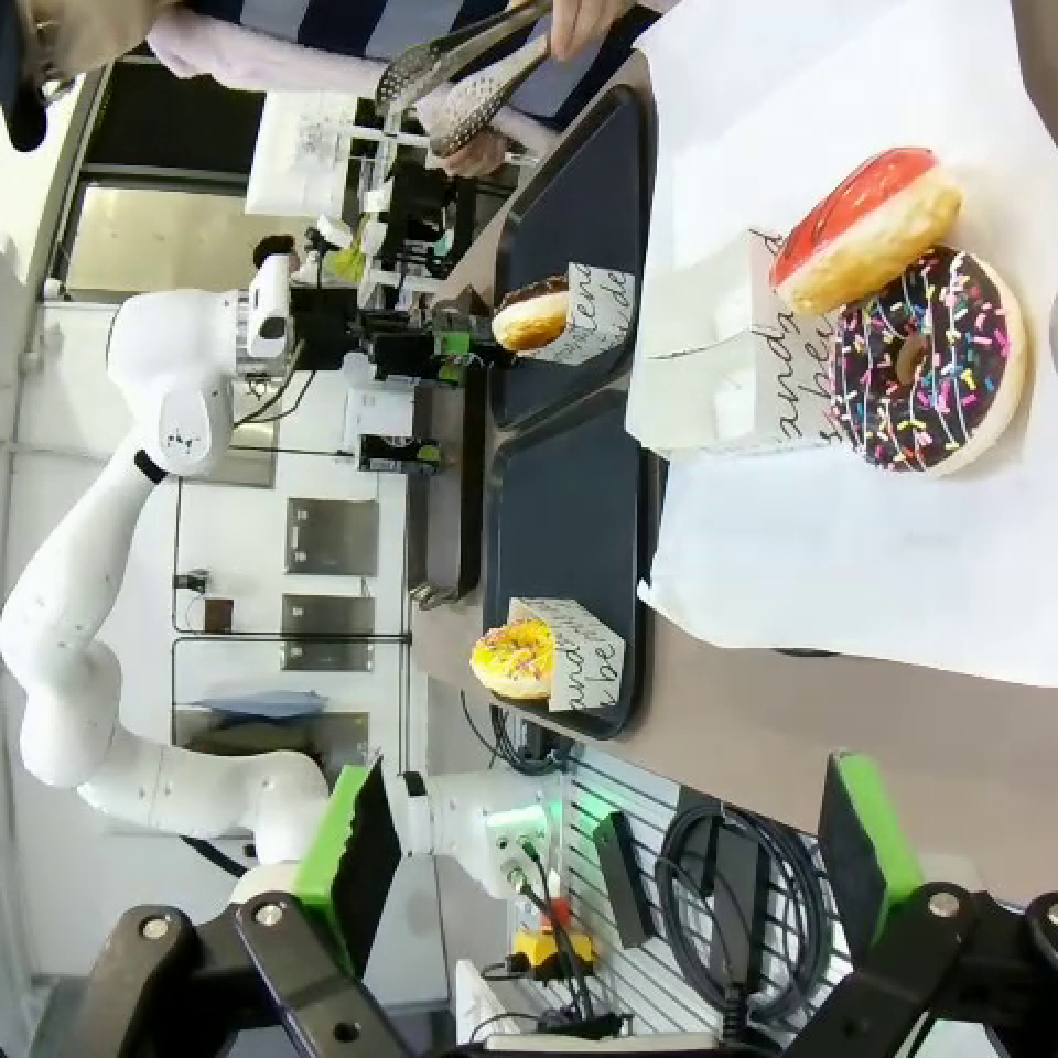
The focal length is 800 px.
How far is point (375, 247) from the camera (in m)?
2.724
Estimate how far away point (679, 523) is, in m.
0.470
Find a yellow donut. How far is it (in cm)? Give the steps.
Pixel: (510, 660)
Opposite edges: (511, 622), (511, 697)
Apparent size = 697 - 622 = 75 px
True size: about 5.8 cm
Depth = focal length * true size / apparent size = 800 * 5.8 / 75 = 61.9 cm
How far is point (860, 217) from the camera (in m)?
0.267
